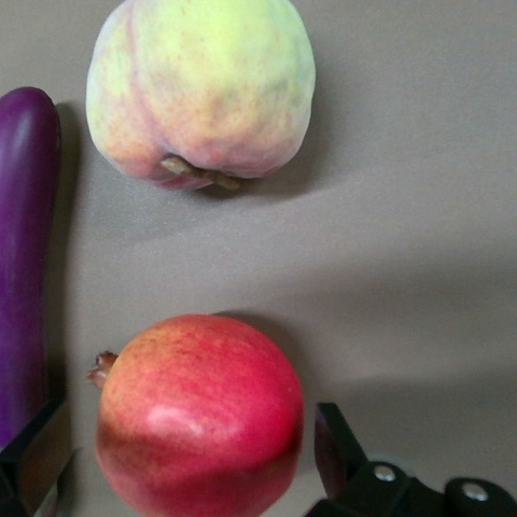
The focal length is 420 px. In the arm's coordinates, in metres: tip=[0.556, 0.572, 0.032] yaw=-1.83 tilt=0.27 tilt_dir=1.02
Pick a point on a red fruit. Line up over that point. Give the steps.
Red fruit: at (199, 415)
Going straight down, the gripper lands at: (196, 411)
Offset right in the picture ~ 0.013 m
Offset up in the picture ~ 0.014 m
Picture right, in the arm's axes = (cos(yaw), sin(yaw)) = (cos(-1.83), sin(-1.83)) = (-0.256, -0.967)
Picture up, in the arm's axes = (-sin(yaw), cos(yaw)) = (0.967, -0.256)
Move = offset right * picture right + offset up * picture up = 0.013 * (-0.256, -0.967) + 0.014 * (0.967, -0.256) = (0.010, -0.016) m
Goal = tip + move = (0.556, 0.572) + (0.010, -0.016) = (0.566, 0.556) m
Length of the move = sqrt(0.010**2 + (-0.016)**2) = 0.019 m
Lined up before the move (within 0.02 m)? 0.019 < 0.02, so yes
